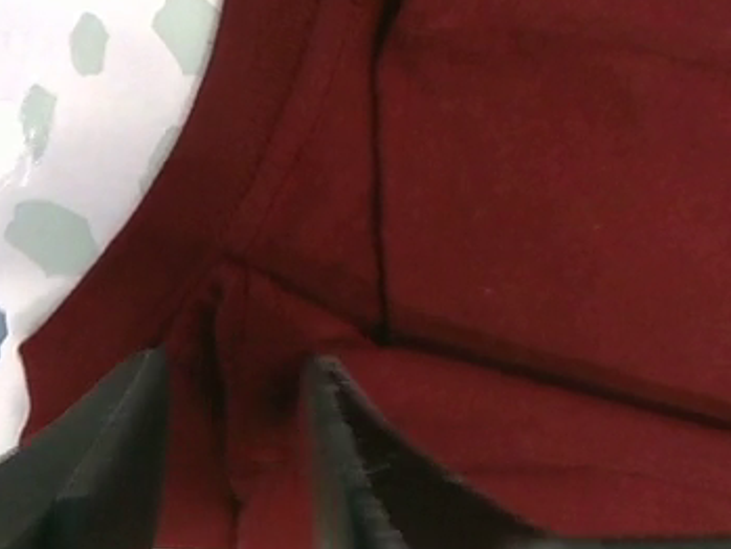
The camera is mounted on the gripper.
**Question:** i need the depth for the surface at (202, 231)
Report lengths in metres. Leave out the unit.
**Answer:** 0.16

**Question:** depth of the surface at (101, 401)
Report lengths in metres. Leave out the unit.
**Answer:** 0.11

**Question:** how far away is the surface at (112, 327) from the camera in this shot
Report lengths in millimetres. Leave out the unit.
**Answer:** 168

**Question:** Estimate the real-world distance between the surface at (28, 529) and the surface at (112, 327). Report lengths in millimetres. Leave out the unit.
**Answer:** 100

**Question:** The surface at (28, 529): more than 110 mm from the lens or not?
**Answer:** no

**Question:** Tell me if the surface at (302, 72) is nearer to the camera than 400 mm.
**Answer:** yes

